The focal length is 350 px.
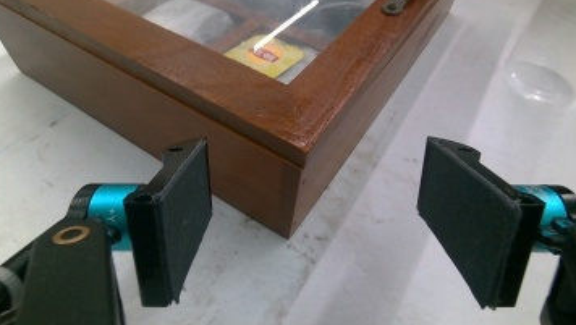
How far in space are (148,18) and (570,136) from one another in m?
0.245

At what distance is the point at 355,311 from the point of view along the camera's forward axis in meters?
0.137

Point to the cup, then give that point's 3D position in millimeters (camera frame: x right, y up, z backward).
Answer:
(557, 52), at (159, 65, -206)

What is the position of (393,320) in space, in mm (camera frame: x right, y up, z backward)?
(41, -61, -136)

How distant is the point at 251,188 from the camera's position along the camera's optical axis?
0.139m

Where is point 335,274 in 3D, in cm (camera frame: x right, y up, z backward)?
(2.0, -4.6, -14.5)

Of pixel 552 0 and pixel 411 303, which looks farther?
pixel 552 0

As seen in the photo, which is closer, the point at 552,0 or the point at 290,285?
the point at 290,285

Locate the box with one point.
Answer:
[183,73]

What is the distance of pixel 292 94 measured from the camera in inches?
4.87

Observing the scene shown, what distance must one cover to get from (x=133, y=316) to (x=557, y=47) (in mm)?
259

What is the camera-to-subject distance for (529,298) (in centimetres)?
14.6

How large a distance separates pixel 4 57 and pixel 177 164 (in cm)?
20.9

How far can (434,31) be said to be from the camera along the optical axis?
0.253 metres

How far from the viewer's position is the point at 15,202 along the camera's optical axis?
0.153 metres

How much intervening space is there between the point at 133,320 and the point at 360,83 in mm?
121

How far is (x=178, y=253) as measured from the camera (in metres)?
0.082

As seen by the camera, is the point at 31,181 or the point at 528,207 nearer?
the point at 528,207

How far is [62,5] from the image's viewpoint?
147 millimetres
